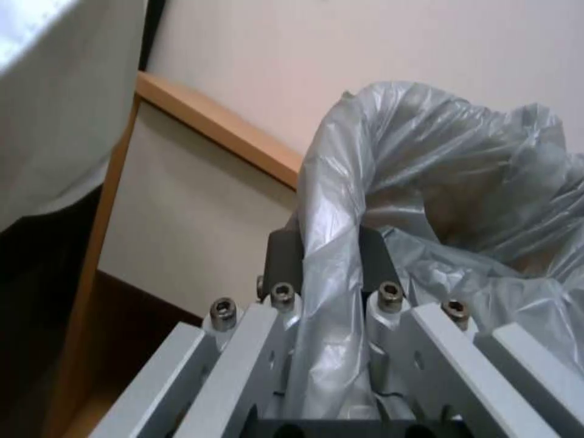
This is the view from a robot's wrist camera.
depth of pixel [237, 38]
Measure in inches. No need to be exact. 23 in.
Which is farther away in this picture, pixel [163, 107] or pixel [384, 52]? Pixel [384, 52].
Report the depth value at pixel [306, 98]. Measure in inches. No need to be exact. 24 in.
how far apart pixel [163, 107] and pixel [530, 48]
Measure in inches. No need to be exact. 30 in.
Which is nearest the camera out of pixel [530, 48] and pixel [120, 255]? Pixel [120, 255].
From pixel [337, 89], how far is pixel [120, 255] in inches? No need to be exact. 19 in.
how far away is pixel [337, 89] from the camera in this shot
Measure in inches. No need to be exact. 24 in.
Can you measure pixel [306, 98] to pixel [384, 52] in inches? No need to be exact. 7 in.
